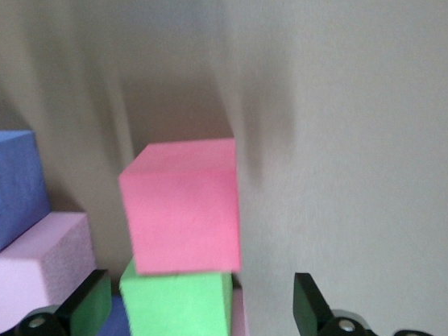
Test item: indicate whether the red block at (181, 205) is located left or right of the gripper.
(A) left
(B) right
A
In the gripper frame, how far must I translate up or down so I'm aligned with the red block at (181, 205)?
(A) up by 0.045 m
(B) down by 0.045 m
A
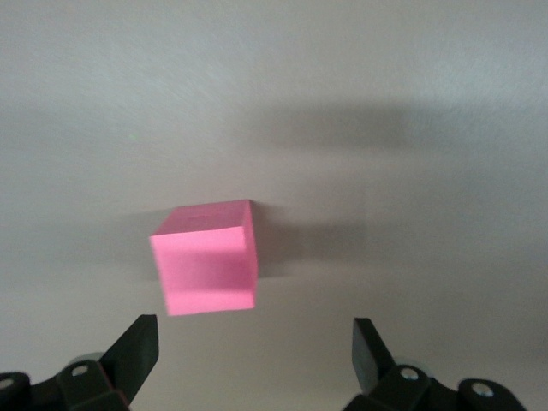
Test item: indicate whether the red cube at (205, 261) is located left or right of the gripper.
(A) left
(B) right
A
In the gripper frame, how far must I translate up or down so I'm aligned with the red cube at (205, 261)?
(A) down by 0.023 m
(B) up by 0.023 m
B
